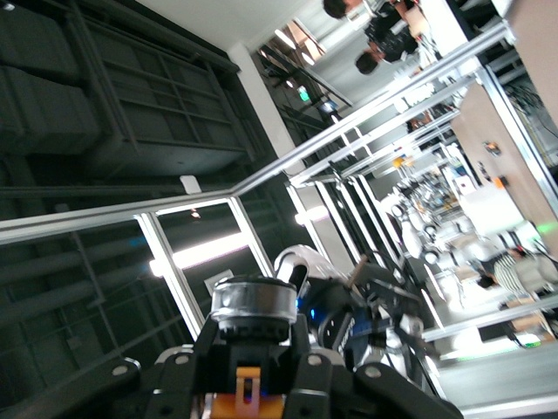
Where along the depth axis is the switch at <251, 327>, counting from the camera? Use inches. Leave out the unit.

5.3

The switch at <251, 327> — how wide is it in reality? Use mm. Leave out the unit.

26

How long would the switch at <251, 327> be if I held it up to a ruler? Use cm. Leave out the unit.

3.7

